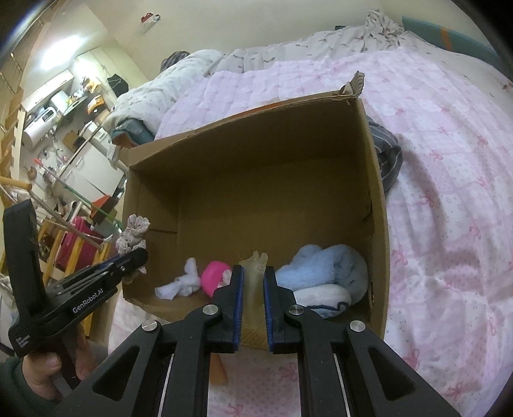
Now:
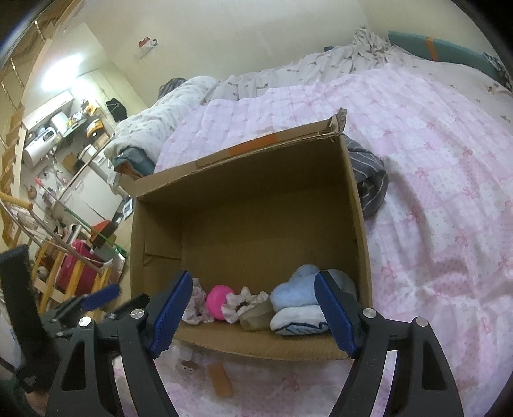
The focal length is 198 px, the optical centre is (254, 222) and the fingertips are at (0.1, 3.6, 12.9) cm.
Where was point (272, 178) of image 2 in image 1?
[278, 144]
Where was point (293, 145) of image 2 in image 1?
[303, 105]
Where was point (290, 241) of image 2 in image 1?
[294, 216]
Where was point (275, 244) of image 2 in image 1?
[277, 219]
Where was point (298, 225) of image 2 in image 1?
[303, 198]
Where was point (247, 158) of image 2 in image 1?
[251, 120]
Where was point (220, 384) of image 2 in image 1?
[213, 370]
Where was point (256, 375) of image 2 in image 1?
[251, 363]
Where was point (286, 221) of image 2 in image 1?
[290, 194]
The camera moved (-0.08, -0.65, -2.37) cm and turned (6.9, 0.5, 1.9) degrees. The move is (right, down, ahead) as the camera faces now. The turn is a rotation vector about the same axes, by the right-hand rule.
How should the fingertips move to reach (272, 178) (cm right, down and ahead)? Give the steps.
Match in image 1: (278, 144)
Lens distortion: small
Corrected for the turn = (278, 144) rotated by (-6.9, -0.5, -1.9) degrees = (273, 170)
Shift in y = 170 − 178 = -8 px, too small to triangulate
Estimated depth ≈ 22.6 cm
Right of the camera ≈ 2.1 cm
Down from the camera ≈ -5.2 cm
Offset = (right, down, depth) − fingertips = (2.1, -5.2, 22.6) − (0.1, 3.6, 12.9) = (2.0, -8.8, 9.7) cm
Is that point where the fingertips would close? no
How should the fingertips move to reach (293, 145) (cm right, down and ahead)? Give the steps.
Match in image 1: (303, 105)
Lens distortion: too large to triangulate
Estimated depth ≈ 16.4 cm
Right of the camera ≈ 3.4 cm
Down from the camera ≈ -6.9 cm
Offset = (right, down, depth) − fingertips = (3.4, -6.9, 16.4) − (0.1, 3.6, 12.9) = (3.3, -10.5, 3.5) cm
Is that point where the fingertips would close? no
